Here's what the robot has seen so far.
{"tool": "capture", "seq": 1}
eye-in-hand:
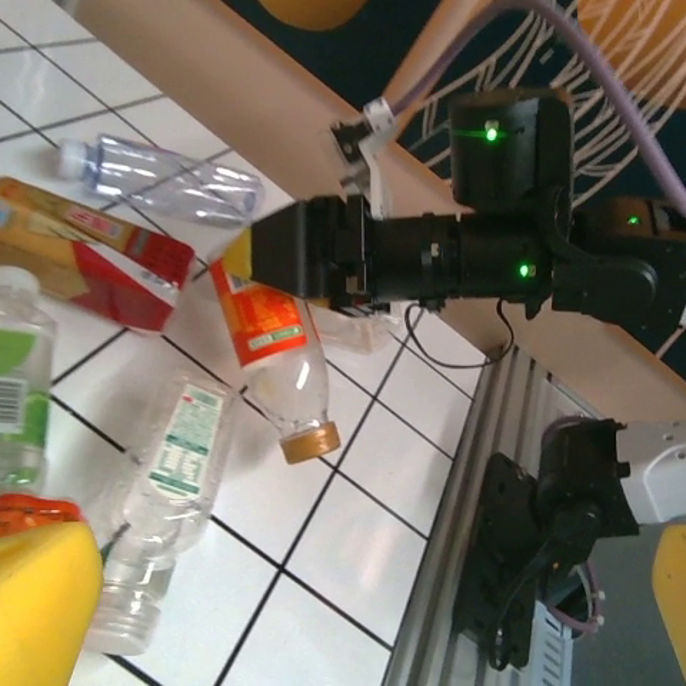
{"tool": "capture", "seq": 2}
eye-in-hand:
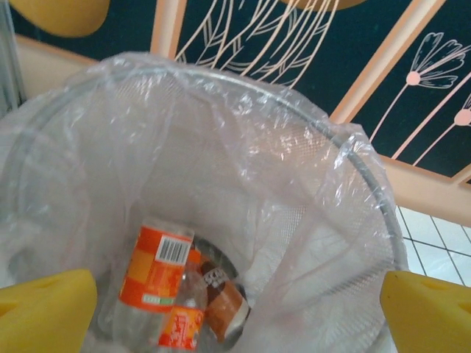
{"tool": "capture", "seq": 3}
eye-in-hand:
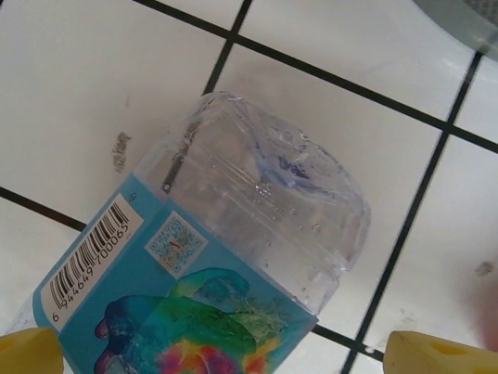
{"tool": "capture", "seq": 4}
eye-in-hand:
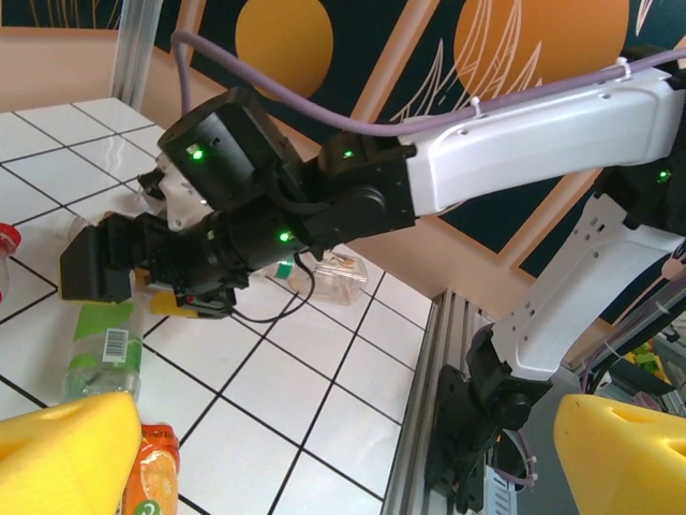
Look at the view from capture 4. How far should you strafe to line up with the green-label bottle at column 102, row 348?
My estimate is 0.201 meters to the left.
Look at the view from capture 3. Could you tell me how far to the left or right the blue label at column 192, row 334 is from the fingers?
0.008 meters to the left, roughly.
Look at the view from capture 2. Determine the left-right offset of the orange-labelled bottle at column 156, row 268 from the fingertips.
It comes to 0.077 meters to the left.
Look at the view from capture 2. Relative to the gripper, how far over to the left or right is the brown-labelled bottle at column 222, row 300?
0.017 meters to the left to line up with the brown-labelled bottle at column 222, row 300.
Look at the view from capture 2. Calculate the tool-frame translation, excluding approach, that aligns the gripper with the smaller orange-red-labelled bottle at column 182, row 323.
Just 0.058 meters to the left and 0.209 meters down.
